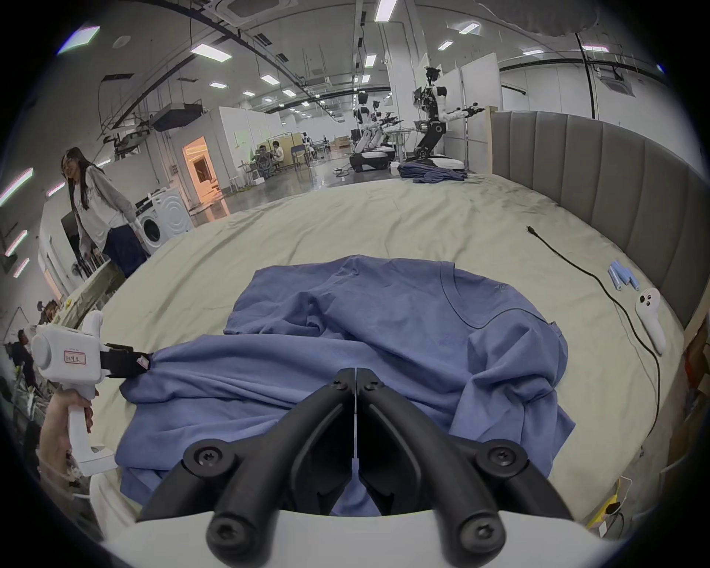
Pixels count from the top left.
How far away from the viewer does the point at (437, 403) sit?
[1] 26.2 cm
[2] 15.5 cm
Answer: [2]
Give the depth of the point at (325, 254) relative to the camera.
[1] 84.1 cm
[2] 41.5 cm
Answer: [2]
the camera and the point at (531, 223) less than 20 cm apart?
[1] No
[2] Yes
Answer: [1]
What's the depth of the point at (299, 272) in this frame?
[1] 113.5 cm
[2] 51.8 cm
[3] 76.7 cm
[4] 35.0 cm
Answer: [4]
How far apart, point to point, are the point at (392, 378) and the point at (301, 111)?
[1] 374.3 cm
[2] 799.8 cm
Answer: [2]
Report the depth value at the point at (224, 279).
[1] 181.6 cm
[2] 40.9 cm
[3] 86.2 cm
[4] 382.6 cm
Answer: [2]
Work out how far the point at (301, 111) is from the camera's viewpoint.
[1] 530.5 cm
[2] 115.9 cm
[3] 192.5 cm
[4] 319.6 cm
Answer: [1]
